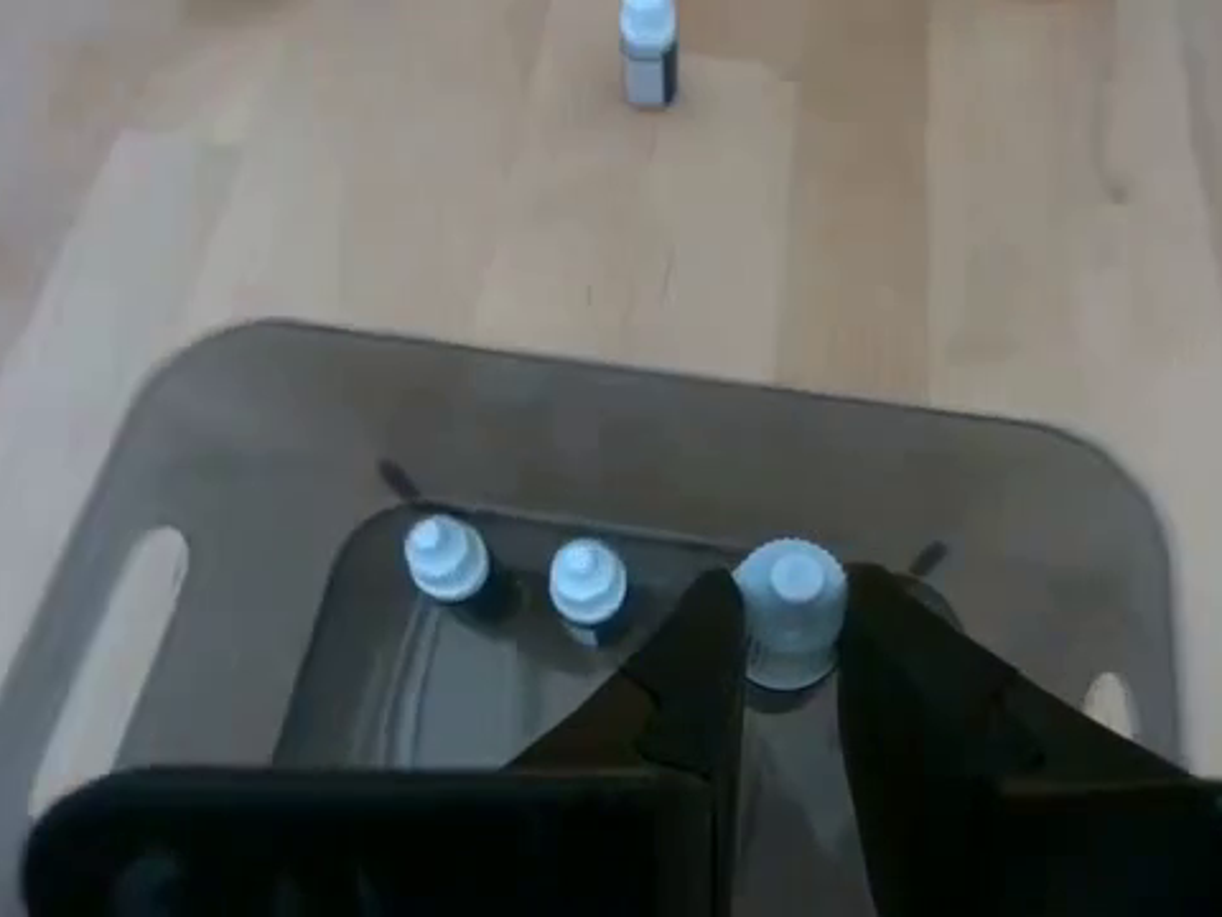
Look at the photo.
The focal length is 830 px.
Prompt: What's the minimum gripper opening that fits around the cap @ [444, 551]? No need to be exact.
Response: 18 millimetres

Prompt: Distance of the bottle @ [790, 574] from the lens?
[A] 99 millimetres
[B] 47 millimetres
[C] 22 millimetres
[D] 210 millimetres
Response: A

